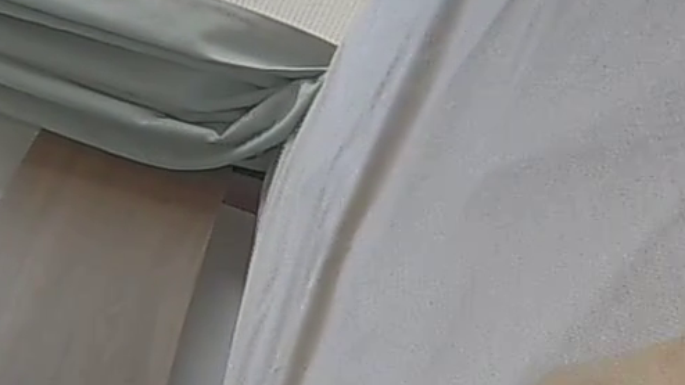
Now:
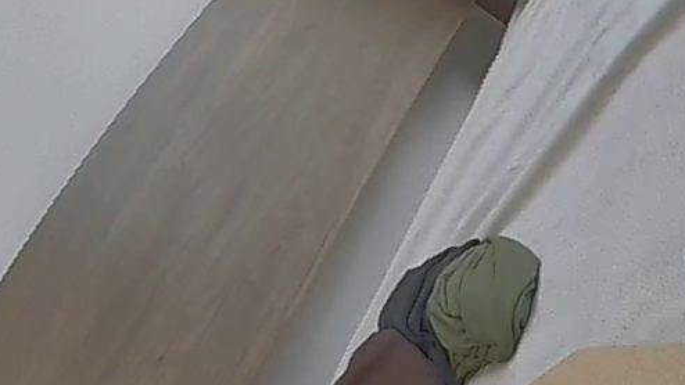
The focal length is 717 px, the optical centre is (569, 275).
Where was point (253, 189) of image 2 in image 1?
out of view
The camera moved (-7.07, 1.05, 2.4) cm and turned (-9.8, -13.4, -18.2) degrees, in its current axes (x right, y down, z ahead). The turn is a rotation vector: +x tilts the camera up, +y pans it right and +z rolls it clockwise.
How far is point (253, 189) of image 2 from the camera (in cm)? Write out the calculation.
Same point in image 1: out of view, so can't triangulate
Depth by eye ≈ 104.6 cm
